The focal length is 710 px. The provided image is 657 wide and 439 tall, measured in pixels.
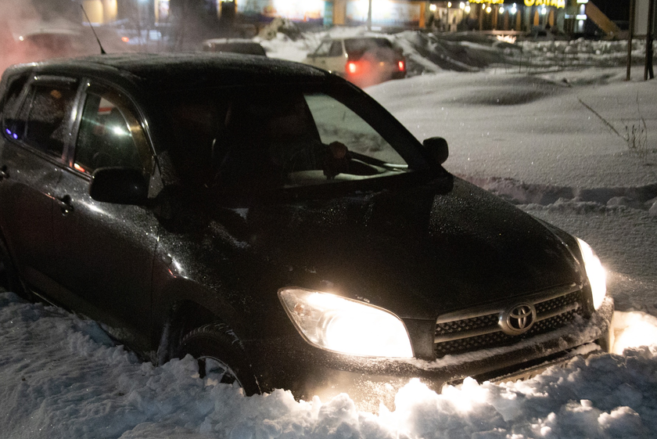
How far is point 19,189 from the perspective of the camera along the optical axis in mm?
3970

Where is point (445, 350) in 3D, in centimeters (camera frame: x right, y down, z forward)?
(42, 48, 258)

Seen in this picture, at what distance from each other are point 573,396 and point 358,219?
1078 millimetres

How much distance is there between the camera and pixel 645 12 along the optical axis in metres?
12.6

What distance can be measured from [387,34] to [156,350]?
28603mm

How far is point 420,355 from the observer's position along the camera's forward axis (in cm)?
253

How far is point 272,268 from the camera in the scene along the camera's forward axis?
2.66 metres

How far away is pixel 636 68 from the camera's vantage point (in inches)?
594

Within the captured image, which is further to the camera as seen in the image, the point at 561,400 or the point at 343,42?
the point at 343,42

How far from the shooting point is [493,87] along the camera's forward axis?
12.5 metres

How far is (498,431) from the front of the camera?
2387 mm

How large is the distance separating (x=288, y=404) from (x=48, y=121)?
94.7 inches

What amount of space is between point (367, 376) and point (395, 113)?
942 cm

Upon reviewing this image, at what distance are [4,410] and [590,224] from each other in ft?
14.0

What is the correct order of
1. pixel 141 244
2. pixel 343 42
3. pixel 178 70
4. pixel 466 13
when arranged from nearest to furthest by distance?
1. pixel 141 244
2. pixel 178 70
3. pixel 343 42
4. pixel 466 13

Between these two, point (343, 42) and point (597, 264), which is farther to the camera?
point (343, 42)

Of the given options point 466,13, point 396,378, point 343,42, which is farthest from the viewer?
point 466,13

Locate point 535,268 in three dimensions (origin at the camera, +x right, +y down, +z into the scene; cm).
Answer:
(82, 20, 285)

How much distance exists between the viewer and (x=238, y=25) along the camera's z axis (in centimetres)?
3971

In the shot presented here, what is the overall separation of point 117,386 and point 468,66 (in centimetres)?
2118

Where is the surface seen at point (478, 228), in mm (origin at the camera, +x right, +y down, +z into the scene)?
(635, 39, 3070)

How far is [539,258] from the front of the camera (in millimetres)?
2931

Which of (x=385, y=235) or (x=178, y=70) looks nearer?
(x=385, y=235)
